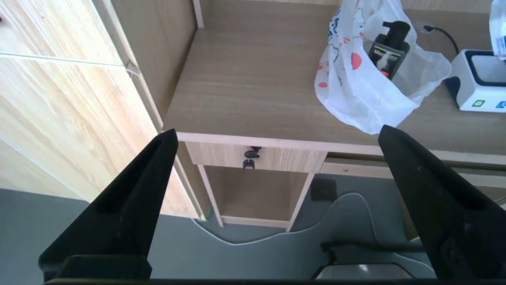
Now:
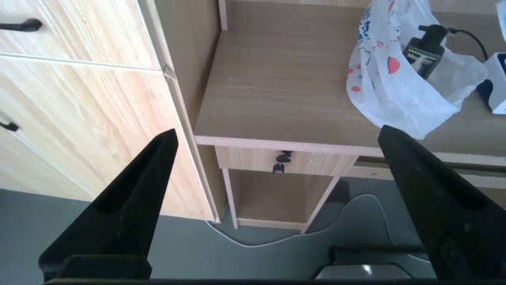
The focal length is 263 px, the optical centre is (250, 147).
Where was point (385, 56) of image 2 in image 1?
[350, 52]
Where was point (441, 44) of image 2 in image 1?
[406, 41]
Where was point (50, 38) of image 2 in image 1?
[12, 33]
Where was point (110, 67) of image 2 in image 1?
[74, 63]
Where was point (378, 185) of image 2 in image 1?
[364, 184]
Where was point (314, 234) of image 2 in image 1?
[300, 233]
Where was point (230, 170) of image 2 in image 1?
[205, 167]
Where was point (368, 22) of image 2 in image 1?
[337, 19]
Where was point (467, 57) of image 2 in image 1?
[436, 54]
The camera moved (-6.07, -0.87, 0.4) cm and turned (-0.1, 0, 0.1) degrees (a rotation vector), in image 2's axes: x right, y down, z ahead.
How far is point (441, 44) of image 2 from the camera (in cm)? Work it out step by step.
Match in image 1: (406, 41)
Lens distortion: small
With the camera's turn undone = (406, 41) rotated by (0.1, 0, -0.1) degrees = (406, 40)
Parallax in x = 406 - 441 = -35 px
Pixels from centre = 406 - 250 = 156 px
Depth = (focal length * move right - pixels from centre * move ahead) / parallax = (263 * (-6.07) - 156 * 0.4) / (-35) = (-1596.41 - 62.4) / (-35) = -1658.81 / (-35) = 47.4 cm
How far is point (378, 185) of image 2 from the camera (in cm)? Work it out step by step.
Match in image 1: (364, 184)
Lens distortion: small
With the camera's turn undone = (364, 184) rotated by (0.1, 0, -0.1) degrees = (364, 183)
Parallax in x = 364 - 378 = -14 px
Pixels from centre = 364 - 250 = 114 px
Depth = (focal length * move right - pixels from centre * move ahead) / parallax = (263 * (-6.07) - 114 * 0.4) / (-14) = (-1596.41 - 45.6) / (-14) = -1642.01 / (-14) = 117.3 cm
